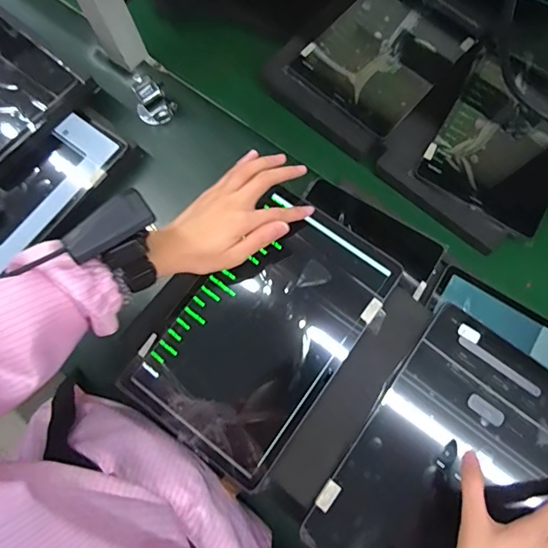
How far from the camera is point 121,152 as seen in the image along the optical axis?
21.94 inches

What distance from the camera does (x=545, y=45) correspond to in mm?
575

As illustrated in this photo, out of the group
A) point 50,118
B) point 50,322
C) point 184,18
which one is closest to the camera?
point 50,322

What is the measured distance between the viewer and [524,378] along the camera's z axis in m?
0.416

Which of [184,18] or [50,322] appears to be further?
[184,18]

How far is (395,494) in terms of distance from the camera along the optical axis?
0.409 meters

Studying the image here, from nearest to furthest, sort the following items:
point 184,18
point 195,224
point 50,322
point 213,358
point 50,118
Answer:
1. point 50,322
2. point 195,224
3. point 213,358
4. point 50,118
5. point 184,18

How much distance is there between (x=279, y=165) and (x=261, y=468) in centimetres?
27.4

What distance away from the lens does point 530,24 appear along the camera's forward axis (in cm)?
59.4

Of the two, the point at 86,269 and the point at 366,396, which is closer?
the point at 86,269

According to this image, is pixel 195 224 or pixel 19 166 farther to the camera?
pixel 19 166

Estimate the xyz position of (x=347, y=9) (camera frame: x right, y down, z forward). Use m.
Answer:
(0.100, -0.362, 0.581)

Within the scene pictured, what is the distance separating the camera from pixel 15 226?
54.7 cm

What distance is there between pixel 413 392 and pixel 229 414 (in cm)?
17.2

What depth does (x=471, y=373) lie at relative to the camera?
0.421 meters

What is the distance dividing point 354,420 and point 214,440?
0.422 ft

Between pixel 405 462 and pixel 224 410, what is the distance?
171mm

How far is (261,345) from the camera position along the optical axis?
440 mm

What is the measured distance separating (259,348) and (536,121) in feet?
1.492

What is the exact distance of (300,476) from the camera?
1.370 ft

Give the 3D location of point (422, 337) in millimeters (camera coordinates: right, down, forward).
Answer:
(142, 60, 429)

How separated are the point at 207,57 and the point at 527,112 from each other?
1.560 ft

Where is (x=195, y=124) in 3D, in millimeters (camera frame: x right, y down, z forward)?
(-109, -210, 622)
